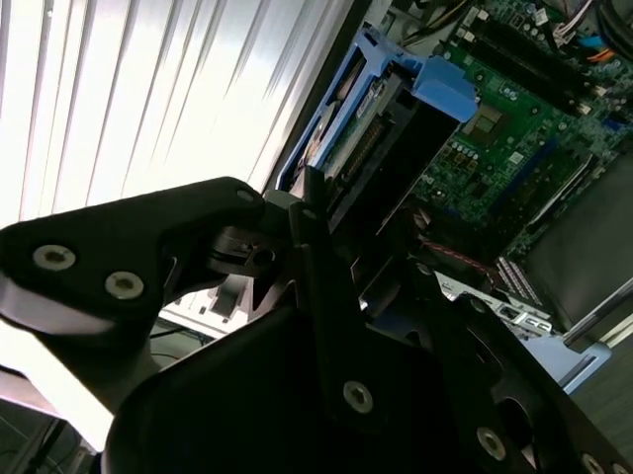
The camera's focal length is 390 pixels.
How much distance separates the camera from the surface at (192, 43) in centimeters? Roughly 41 centimeters
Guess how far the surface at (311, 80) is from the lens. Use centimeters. Roughly 43 centimeters
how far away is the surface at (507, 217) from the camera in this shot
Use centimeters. Roughly 45 centimeters
